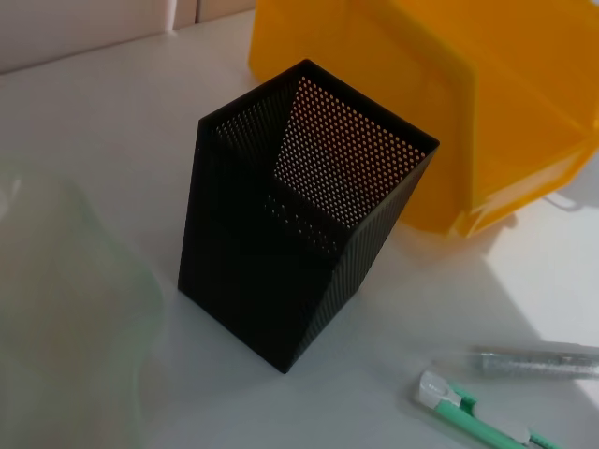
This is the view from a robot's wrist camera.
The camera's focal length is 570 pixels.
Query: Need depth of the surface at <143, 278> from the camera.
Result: approx. 11.4 in
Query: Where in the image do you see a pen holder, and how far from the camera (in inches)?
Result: <299, 216>, 8.0 in
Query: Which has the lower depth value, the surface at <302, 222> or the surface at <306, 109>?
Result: the surface at <302, 222>
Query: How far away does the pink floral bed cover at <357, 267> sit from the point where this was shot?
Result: not in the image
